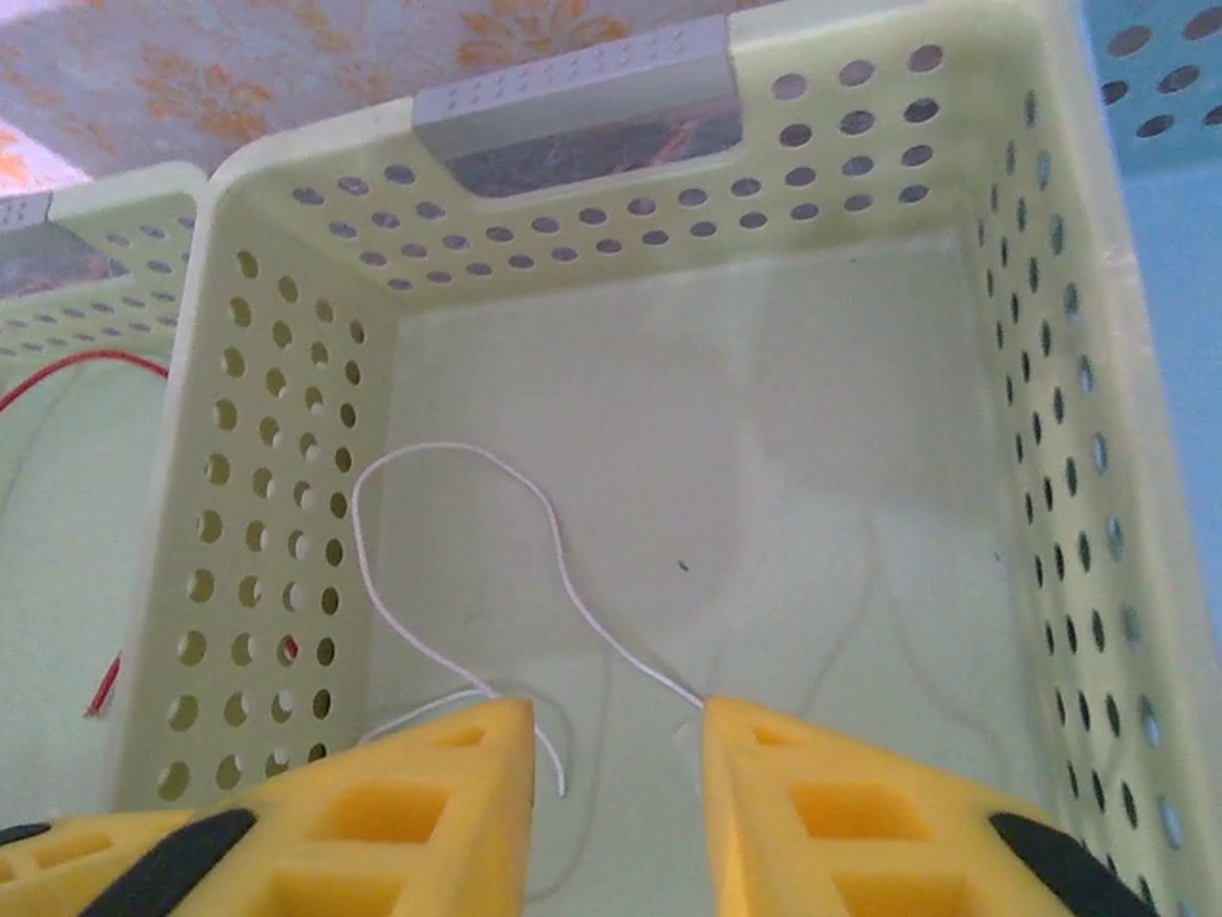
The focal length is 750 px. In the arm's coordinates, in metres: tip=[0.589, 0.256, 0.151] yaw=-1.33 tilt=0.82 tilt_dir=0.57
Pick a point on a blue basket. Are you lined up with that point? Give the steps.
Blue basket: pixel (1156, 46)
Where the gripper would land if lowered straight down: (762, 713)
Gap right in the image: about 0.105 m
Gap up in the image: about 0.145 m
Image right, in the arm's axes = (cos(yaw), sin(yaw)) = (cos(-1.33), sin(-1.33)) = (0.238, -0.971)
Image up, in the arm's axes = (-sin(yaw), cos(yaw)) = (0.971, 0.238)
Move = gap right * image right + gap up * image up = 0.105 * (0.238, -0.971) + 0.145 * (0.971, 0.238) = (0.166, -0.067) m
Target = tip + move = (0.589, 0.256) + (0.166, -0.067) = (0.755, 0.189) m
Distance to move = sqrt(0.166^2 + (-0.067)^2) = 0.179 m
Lined up (within 0.02 m)? 0.179 >= 0.02, so no
